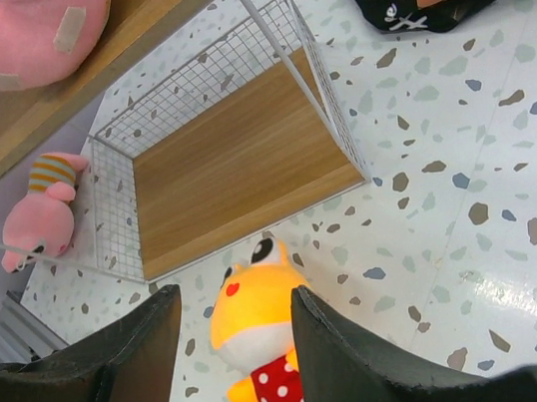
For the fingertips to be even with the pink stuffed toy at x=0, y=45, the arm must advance 11 cm.
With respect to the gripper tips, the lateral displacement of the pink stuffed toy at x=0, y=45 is 11 cm to the left.
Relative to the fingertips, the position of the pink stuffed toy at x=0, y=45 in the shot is higher.
